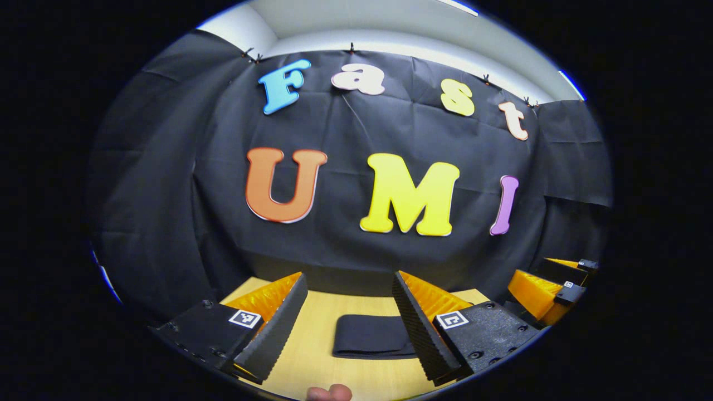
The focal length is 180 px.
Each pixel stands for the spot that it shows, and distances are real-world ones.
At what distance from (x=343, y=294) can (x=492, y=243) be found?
2.230ft

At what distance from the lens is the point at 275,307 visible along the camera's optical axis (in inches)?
3.22

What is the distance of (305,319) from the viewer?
19.56 inches

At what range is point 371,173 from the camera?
56.1 centimetres

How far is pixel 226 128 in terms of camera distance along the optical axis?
0.538m

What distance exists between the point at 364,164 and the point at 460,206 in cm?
38.8

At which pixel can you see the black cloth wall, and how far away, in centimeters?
(334, 223), 57.2 centimeters

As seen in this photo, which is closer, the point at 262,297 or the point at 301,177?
the point at 262,297

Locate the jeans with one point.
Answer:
[372, 336]

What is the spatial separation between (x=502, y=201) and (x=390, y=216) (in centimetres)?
48.9

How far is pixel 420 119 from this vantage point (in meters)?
0.545

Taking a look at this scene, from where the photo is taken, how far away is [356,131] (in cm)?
54.8

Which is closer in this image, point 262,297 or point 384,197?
point 262,297

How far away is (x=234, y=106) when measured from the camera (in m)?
0.533

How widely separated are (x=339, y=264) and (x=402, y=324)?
1.149 ft

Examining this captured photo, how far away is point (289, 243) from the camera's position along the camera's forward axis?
577 millimetres

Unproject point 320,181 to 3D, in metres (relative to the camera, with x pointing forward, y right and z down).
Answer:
(0.567, -0.111, -0.081)

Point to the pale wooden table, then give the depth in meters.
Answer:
[322,312], 0.551 meters

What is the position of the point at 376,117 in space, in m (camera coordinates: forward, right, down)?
(0.541, 0.075, -0.336)
